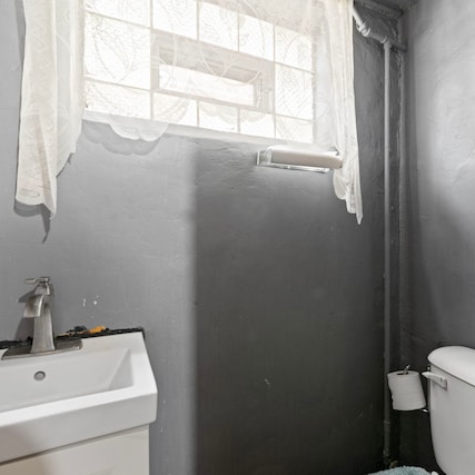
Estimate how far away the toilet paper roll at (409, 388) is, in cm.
121.8
